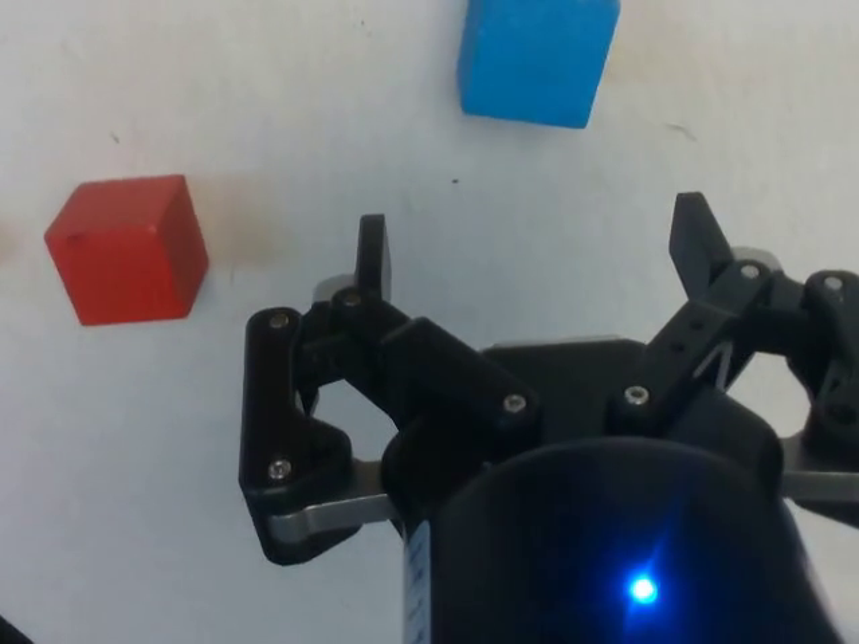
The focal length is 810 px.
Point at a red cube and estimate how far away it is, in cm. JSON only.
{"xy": [124, 240], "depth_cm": 35.0}
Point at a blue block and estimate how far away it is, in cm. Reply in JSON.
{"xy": [532, 57], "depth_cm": 30.1}
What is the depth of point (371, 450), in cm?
49.9
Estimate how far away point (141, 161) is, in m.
0.381
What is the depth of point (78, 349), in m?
0.450
